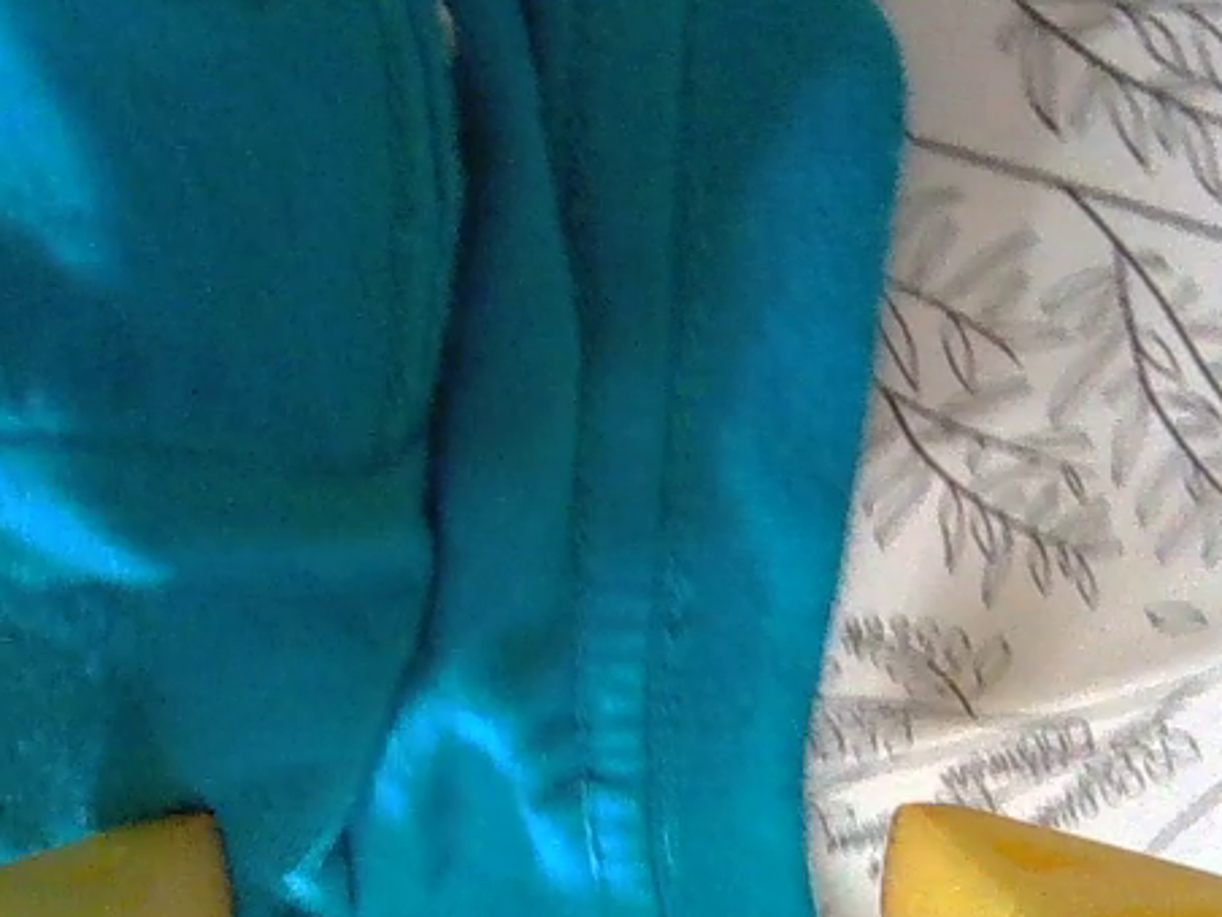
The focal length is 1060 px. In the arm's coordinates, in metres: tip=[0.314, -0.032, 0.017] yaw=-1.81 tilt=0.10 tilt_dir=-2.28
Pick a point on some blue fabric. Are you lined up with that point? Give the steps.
Blue fabric: pixel (241, 407)
Going straight down, the gripper lands at: (556, 839)
Error right in the image ≈ -0.020 m
Error up in the image ≈ 0.045 m
Image right, in the arm's axes = (cos(yaw), sin(yaw)) = (cos(-1.81), sin(-1.81)) = (-0.237, -0.972)
Image up, in the arm's axes = (-sin(yaw), cos(yaw)) = (0.972, -0.237)
Move = error right · image right + error up · image up = -0.020 · (-0.237, -0.972) + 0.045 · (0.972, -0.237) = (0.048, 0.009) m
Goal = tip + move = (0.314, -0.032) + (0.048, 0.009) = (0.362, -0.023) m
Length of the move = √(0.048² + 0.009²) = 0.049 m
Lined up (within 0.02 m)? 0.049 ≥ 0.02, so no
